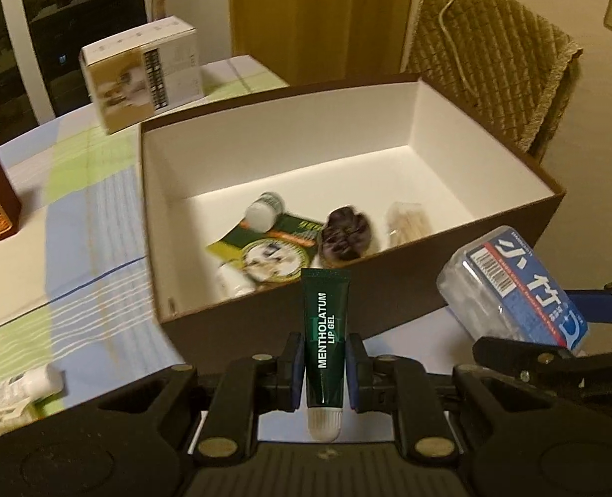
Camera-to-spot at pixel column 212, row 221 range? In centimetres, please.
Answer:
Approx. 41.6 centimetres.
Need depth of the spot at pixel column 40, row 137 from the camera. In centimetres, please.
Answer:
Approx. 56.1 centimetres.
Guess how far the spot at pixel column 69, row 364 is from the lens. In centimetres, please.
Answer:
Approx. 29.9 centimetres.
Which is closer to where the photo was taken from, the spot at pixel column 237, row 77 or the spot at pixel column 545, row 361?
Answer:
The spot at pixel column 545, row 361.
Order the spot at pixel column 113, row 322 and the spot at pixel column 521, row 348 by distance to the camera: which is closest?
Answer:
The spot at pixel column 521, row 348.
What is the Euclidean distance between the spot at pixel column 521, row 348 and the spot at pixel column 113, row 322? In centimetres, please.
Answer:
Approx. 34.9 centimetres.
